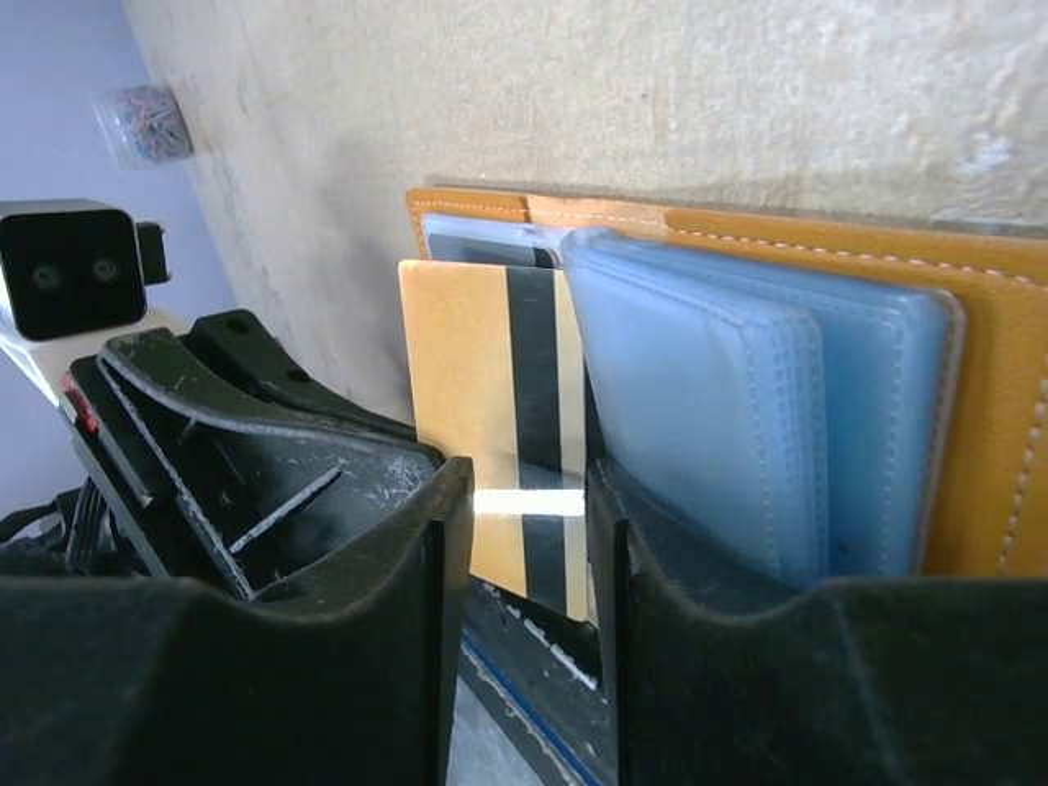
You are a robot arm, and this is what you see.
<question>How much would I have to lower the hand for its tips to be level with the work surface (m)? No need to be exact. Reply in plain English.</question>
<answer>The drop is 0.02 m.</answer>
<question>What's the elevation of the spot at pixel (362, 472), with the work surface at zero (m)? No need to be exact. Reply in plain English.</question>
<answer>It's 0.04 m up.</answer>
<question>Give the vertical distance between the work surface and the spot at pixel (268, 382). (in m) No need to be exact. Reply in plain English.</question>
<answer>It's 0.05 m up.</answer>
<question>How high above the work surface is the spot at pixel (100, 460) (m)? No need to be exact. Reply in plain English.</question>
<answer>It's 0.11 m up.</answer>
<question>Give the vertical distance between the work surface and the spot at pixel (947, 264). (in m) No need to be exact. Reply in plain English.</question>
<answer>It's 0.00 m up.</answer>
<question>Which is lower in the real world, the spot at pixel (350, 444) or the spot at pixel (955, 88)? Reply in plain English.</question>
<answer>The spot at pixel (955, 88) is lower.</answer>
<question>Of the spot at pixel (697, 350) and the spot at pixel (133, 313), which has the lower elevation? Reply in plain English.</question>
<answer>The spot at pixel (697, 350) is lower.</answer>
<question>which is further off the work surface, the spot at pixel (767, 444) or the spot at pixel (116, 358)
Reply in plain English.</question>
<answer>The spot at pixel (116, 358) is higher.</answer>
